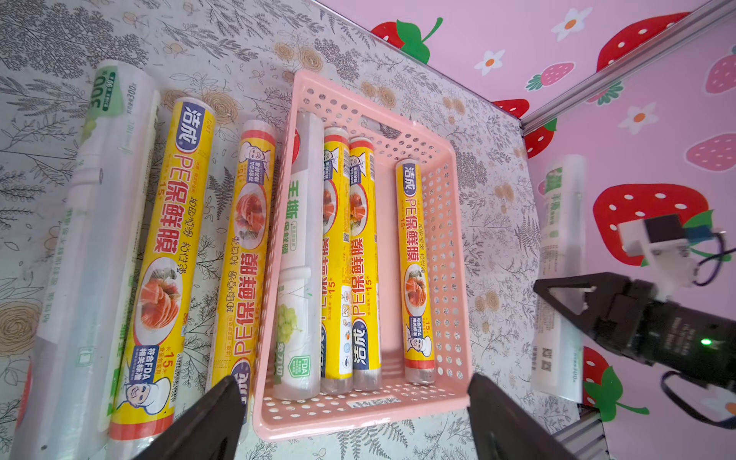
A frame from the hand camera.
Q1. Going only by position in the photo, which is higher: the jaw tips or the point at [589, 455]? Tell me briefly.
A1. The jaw tips are higher in the photo.

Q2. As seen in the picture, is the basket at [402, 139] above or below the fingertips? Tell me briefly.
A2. The basket at [402, 139] appears above the fingertips in the picture.

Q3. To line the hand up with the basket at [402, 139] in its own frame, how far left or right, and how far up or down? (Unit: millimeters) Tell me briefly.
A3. Move the gripper 64 millimeters right and 37 millimeters up.

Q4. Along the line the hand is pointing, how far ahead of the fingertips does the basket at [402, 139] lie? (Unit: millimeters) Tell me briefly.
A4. Estimated 338 millimeters.

